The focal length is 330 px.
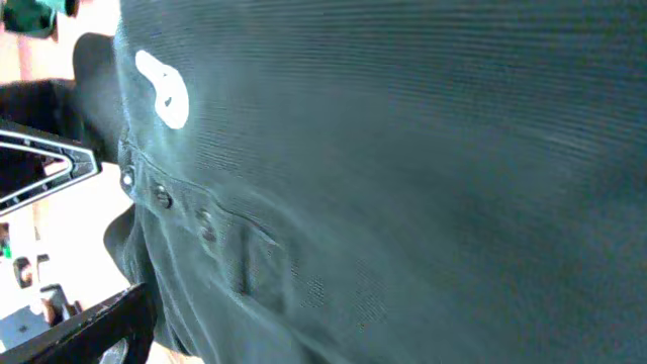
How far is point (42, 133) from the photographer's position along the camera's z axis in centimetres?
17.8

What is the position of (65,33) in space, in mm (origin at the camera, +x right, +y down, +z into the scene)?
(-316, -182, 401)

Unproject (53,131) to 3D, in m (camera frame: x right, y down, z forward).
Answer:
(-0.203, -0.037, 0.247)

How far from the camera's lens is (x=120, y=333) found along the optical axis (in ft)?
0.25

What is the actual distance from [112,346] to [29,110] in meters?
0.23

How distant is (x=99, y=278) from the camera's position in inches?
16.48

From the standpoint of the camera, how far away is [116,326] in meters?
0.07

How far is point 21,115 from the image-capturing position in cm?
21.7

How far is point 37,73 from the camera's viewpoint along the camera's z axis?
536 mm

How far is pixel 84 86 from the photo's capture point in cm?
23.5

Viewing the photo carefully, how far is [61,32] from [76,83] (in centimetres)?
25.9

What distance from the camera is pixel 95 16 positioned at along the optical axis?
1.062 ft

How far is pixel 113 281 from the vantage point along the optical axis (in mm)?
376

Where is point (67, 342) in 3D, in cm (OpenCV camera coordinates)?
(-4.7, 3.0, 6.1)
